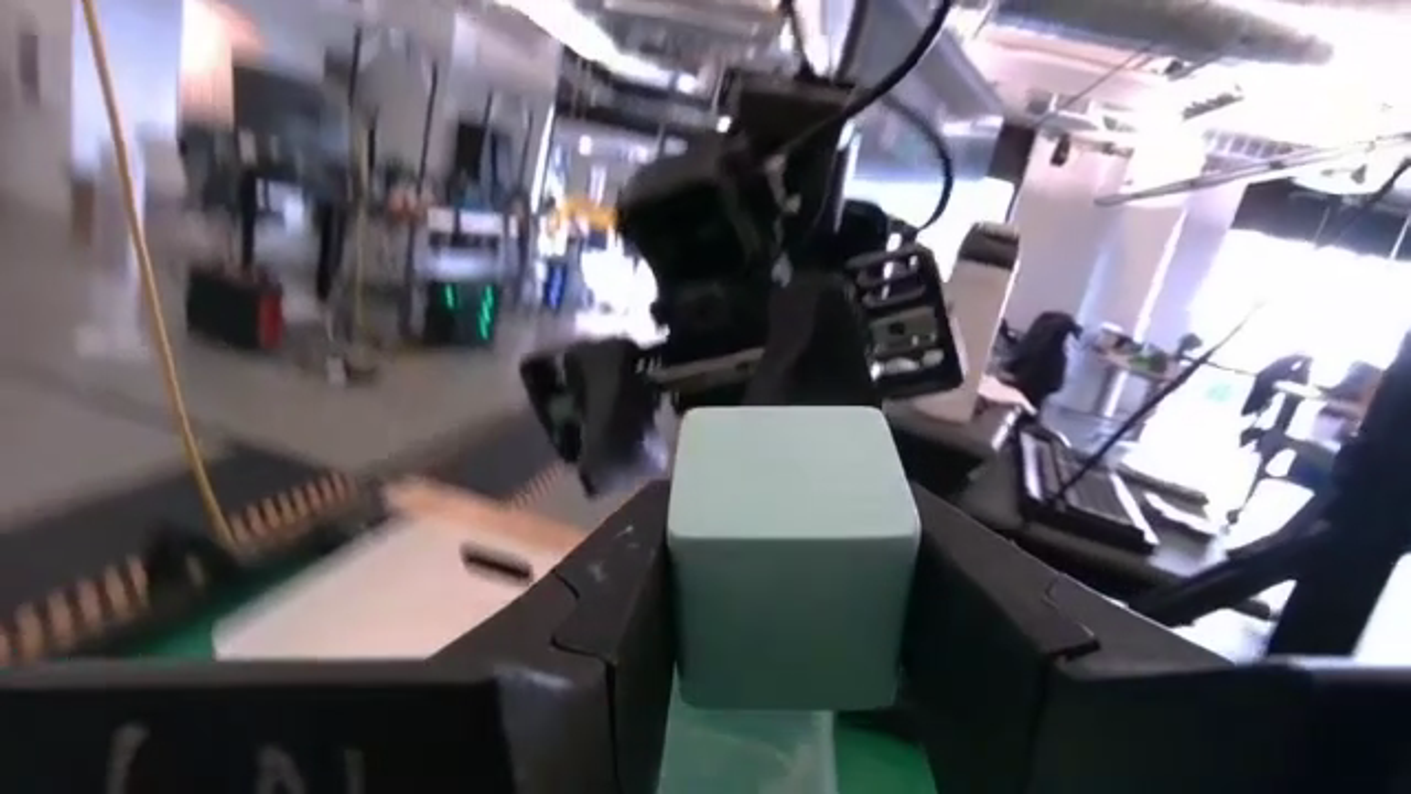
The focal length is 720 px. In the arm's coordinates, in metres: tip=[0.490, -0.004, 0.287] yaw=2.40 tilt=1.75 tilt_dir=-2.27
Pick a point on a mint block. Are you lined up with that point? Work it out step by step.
Mint block: at (790, 552)
Spot straight below the gripper: (777, 528)
Error right in the picture ≈ -0.001 m
Error up in the picture ≈ -0.024 m
Picture right, in the arm's axes = (cos(yaw), sin(yaw)) = (cos(2.40), sin(2.40)) = (-0.737, 0.675)
Picture up, in the arm's axes = (-sin(yaw), cos(yaw)) = (-0.675, -0.737)
Move = error right * picture right + error up * picture up = -0.001 * (-0.737, 0.675) + (-0.024) * (-0.675, -0.737) = (0.017, 0.017) m
Goal = tip + move = (0.490, -0.004) + (0.017, 0.017) = (0.507, 0.013) m
Length of the move = sqrt(0.017^2 + 0.017^2) = 0.024 m
Lined up (within 0.02 m)? 0.024 >= 0.02, so no
